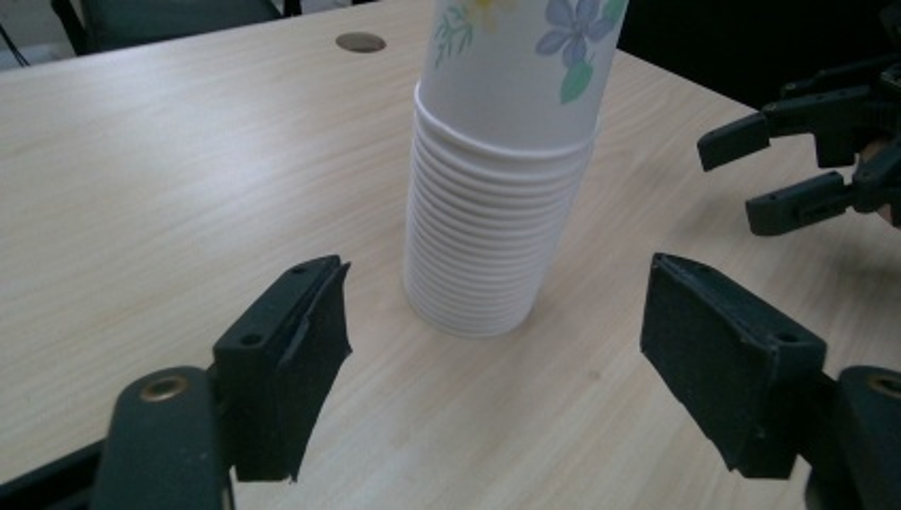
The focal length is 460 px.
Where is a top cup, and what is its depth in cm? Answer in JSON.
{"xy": [521, 52], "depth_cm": 13.6}
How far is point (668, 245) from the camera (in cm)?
30.0
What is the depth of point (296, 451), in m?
0.074
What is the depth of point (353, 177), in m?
0.308
